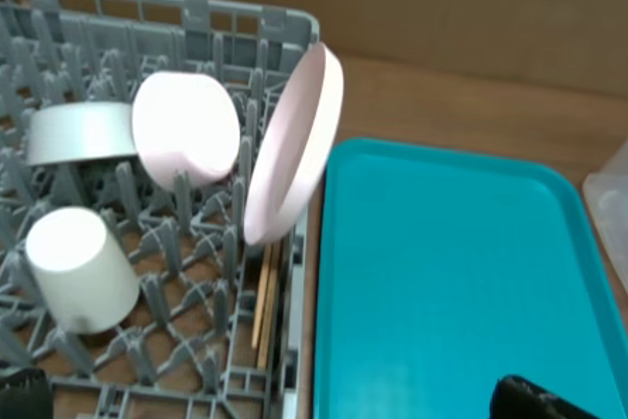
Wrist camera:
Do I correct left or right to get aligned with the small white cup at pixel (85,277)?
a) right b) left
b
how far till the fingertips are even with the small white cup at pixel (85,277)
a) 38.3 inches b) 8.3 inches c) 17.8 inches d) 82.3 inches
b
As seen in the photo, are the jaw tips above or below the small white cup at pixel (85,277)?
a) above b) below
b
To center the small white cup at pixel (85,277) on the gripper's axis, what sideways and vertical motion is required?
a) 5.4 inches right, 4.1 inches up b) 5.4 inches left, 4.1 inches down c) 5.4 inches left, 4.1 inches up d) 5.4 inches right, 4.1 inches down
b
